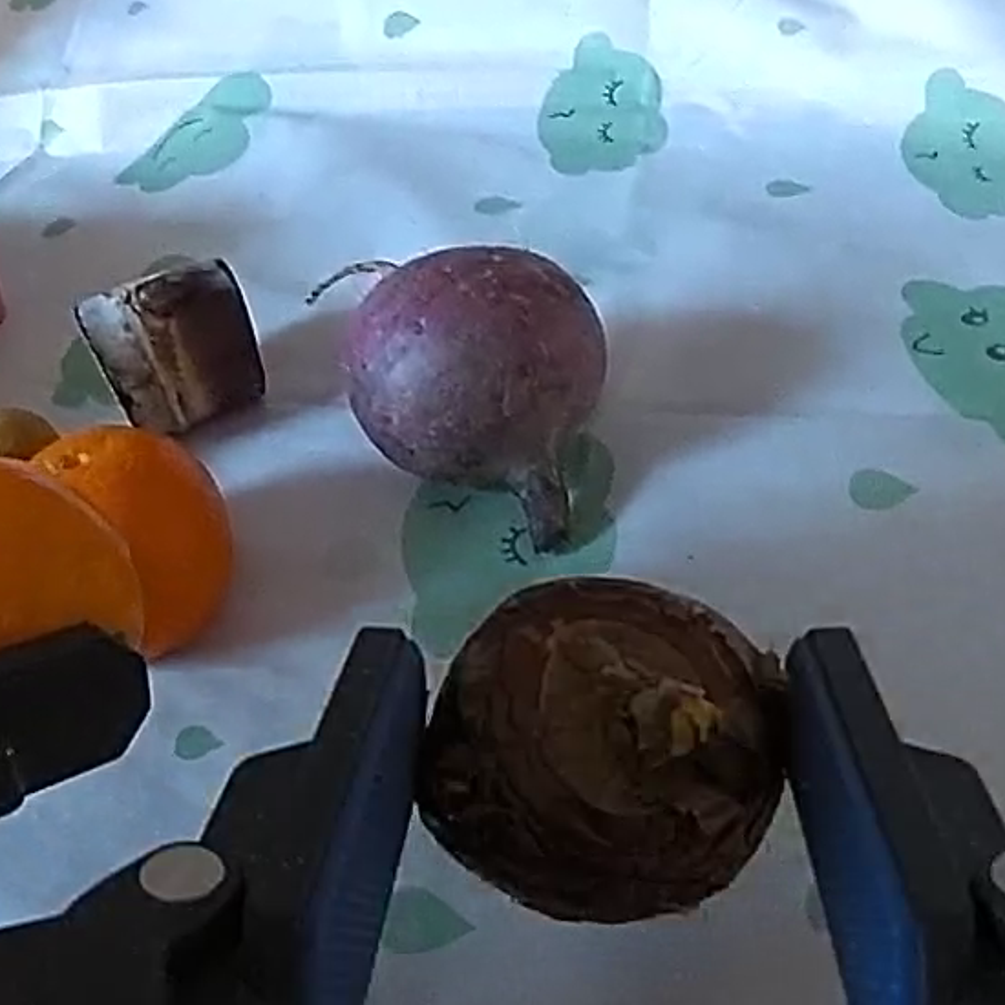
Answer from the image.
Input: To get the dark brown fruit @ (x=607, y=724) over to the small orange fruit @ (x=150, y=485), would it have to go right or left in the image?
(1) left
(2) right
Output: (1)
Input: Estimate the width of the dark brown fruit @ (x=607, y=724): is it below 5.6 cm?
(1) No
(2) Yes
Output: (2)
Input: Is the small orange fruit @ (x=150, y=485) positioned nearer to the camera than the dark brown fruit @ (x=607, y=724), or farther away from it? Select closer or farther.
(1) closer
(2) farther
Output: (2)
